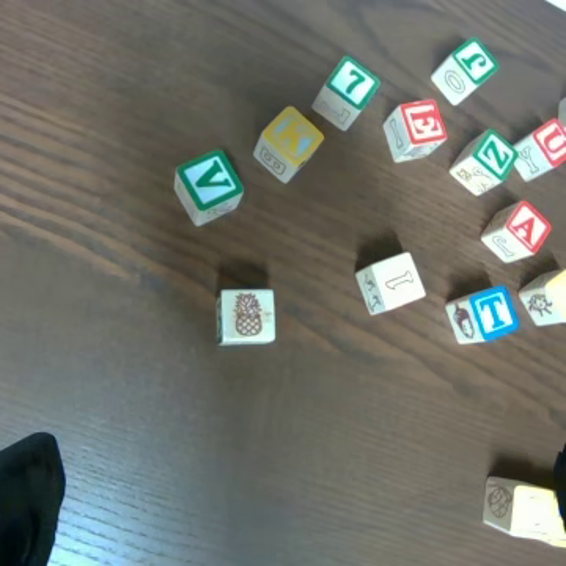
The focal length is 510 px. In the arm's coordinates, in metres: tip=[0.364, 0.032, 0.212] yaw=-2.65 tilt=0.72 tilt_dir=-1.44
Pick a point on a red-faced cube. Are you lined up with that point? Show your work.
Red-faced cube: pixel (516, 233)
Spot straight below the gripper: (193, 416)
Offset right in the image ~ 0.209 m
Offset up in the image ~ 0.122 m
Image right, in the arm's axes = (cos(yaw), sin(yaw)) = (cos(-2.65), sin(-2.65)) = (-0.882, -0.472)
Image up, in the arm's axes = (-sin(yaw), cos(yaw)) = (0.472, -0.882)
Move = offset right * image right + offset up * image up = 0.209 * (-0.882, -0.472) + 0.122 * (0.472, -0.882) = (-0.127, -0.206) m
Target = tip + move = (0.364, 0.032) + (-0.127, -0.206) = (0.237, -0.174) m
Length of the move = sqrt((-0.127)**2 + (-0.206)**2) = 0.242 m
Lined up (within 0.02 m)? 0.242 >= 0.02, so no
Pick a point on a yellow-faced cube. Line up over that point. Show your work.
Yellow-faced cube: pixel (290, 142)
Spot straight below the gripper: (193, 416)
Offset right in the image ~ 0.048 m
Offset up in the image ~ 0.165 m
Image right, in the arm's axes = (cos(yaw), sin(yaw)) = (cos(-2.65), sin(-2.65)) = (-0.882, -0.472)
Image up, in the arm's axes = (-sin(yaw), cos(yaw)) = (0.472, -0.882)
Move = offset right * image right + offset up * image up = 0.048 * (-0.882, -0.472) + 0.165 * (0.472, -0.882) = (0.036, -0.168) m
Target = tip + move = (0.364, 0.032) + (0.036, -0.168) = (0.400, -0.136) m
Length of the move = sqrt(0.036**2 + (-0.168)**2) = 0.172 m
Lined up to begin with (within 0.02 m)? 0.172 >= 0.02, so no
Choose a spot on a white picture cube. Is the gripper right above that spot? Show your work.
White picture cube: pixel (390, 285)
Spot straight below the gripper: (193, 416)
Offset right in the image ~ 0.114 m
Offset up in the image ~ 0.079 m
Image right, in the arm's axes = (cos(yaw), sin(yaw)) = (cos(-2.65), sin(-2.65)) = (-0.882, -0.472)
Image up, in the arm's axes = (-sin(yaw), cos(yaw)) = (0.472, -0.882)
Move = offset right * image right + offset up * image up = 0.114 * (-0.882, -0.472) + 0.079 * (0.472, -0.882) = (-0.063, -0.123) m
Target = tip + move = (0.364, 0.032) + (-0.063, -0.123) = (0.301, -0.091) m
Length of the move = sqrt((-0.063)**2 + (-0.123)**2) = 0.138 m
Lined up (within 0.02 m)? 0.138 >= 0.02, so no
